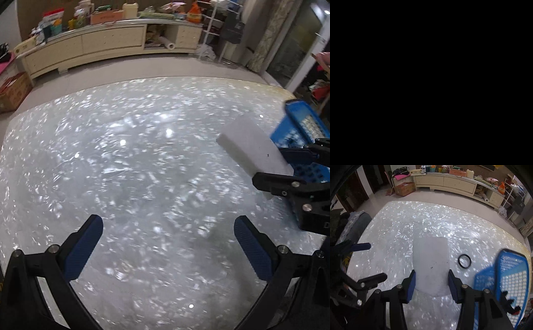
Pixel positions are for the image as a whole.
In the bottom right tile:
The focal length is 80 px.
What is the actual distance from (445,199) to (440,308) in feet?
4.749

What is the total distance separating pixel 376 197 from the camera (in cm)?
151.4

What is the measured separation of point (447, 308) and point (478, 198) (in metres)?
1.761

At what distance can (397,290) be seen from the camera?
0.213 feet

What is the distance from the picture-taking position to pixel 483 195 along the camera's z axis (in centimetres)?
105.5

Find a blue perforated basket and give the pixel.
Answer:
(510, 278)

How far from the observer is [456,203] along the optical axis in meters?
1.088

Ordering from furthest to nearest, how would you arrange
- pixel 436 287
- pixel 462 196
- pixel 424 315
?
pixel 462 196
pixel 424 315
pixel 436 287

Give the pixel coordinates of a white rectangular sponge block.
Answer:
[431,264]

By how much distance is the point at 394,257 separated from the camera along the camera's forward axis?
0.884ft

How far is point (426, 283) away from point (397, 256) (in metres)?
0.205

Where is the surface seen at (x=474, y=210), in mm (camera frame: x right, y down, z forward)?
(696, -678, 1025)

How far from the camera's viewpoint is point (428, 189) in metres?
1.290

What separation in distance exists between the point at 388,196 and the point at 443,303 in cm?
233.8

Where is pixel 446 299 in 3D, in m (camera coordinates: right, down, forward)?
(0.043, 0.148, 0.202)

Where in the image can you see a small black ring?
[464,261]

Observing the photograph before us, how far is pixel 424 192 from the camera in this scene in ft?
4.076

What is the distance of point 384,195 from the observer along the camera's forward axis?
1.473 metres

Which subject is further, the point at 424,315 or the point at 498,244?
the point at 498,244

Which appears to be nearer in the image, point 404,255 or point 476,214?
point 404,255

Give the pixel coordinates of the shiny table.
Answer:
(406, 228)
